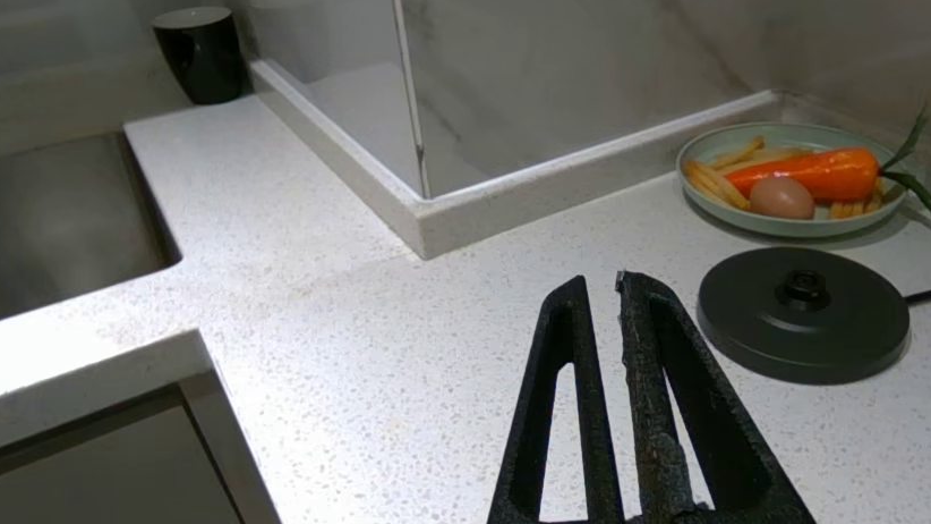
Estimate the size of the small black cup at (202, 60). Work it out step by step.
Actual span ≈ 11.4 cm
Opposite edges: (189, 8), (214, 103)
Span in pixels = √((214 − 189)² + (103 − 8)²) = 98 px
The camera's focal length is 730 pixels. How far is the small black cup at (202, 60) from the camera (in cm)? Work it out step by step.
Depth = focal length × actual span / span in pixels = 730 × 11.4 / 98 = 84.9 cm
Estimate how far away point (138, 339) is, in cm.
53.2
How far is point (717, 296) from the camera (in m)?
0.515
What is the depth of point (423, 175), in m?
0.577
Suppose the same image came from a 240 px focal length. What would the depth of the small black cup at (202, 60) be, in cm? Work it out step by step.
Depth = focal length × actual span / span in pixels = 240 × 11.4 / 98 = 27.9 cm
